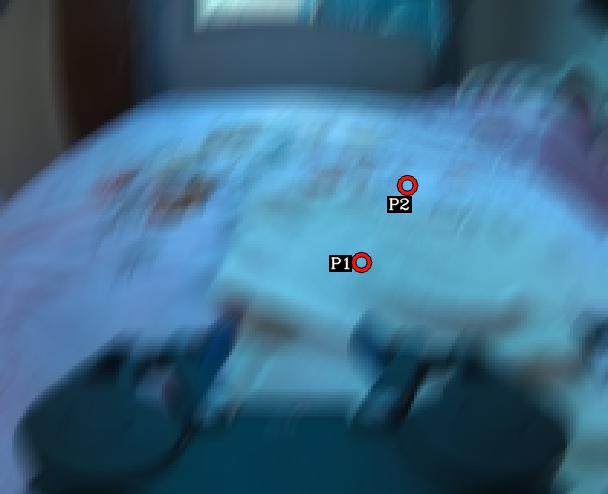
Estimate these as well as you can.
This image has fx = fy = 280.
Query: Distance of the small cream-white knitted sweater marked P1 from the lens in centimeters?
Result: 25.2 centimeters
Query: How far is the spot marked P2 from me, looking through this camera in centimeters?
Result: 39.6 centimeters
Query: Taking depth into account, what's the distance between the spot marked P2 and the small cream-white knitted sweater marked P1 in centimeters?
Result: 21.3 centimeters
